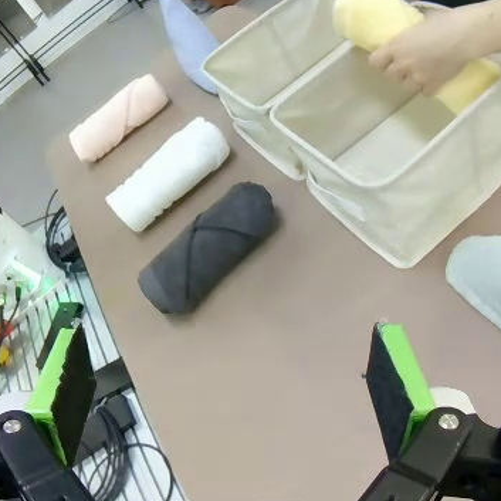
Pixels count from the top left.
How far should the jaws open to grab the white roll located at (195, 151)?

8.0 cm.

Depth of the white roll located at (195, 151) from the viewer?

79.9 cm.

